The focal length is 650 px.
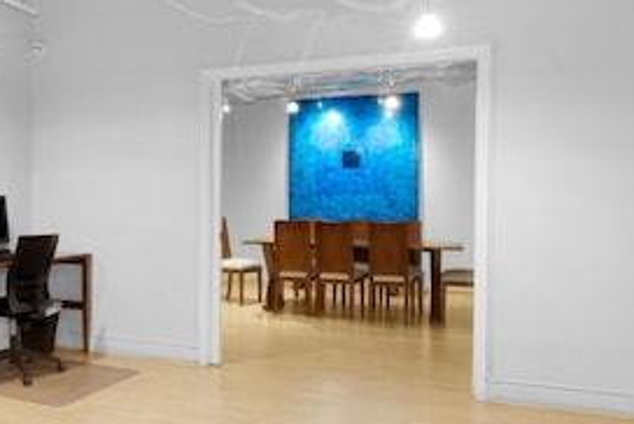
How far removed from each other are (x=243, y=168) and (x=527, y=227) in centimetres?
574

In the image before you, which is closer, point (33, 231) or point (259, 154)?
point (33, 231)

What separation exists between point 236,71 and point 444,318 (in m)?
3.68

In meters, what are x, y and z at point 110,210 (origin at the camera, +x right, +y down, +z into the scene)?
(-1.70, -0.01, 5.10)

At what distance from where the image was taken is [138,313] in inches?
200

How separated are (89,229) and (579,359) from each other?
3559 millimetres

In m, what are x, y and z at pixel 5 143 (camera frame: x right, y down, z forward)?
(-2.56, -0.56, 4.94)

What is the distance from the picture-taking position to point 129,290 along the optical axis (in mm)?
5085

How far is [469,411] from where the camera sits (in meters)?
4.28

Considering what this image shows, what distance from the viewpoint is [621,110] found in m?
4.33

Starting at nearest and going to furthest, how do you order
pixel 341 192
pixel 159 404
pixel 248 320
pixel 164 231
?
pixel 159 404, pixel 164 231, pixel 248 320, pixel 341 192

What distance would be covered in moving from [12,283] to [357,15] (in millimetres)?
3014

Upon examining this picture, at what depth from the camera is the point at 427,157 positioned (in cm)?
913

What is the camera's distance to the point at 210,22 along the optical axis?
4908mm

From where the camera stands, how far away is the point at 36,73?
5211mm

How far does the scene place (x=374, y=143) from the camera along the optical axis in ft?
30.1

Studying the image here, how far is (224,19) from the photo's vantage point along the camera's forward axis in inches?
192

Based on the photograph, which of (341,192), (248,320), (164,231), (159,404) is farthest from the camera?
(341,192)

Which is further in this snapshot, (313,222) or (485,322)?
(313,222)

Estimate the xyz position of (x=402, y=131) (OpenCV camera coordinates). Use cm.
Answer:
(103, -108, 912)

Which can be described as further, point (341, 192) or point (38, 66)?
point (341, 192)

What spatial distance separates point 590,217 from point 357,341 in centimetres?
235

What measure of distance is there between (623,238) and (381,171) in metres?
4.94
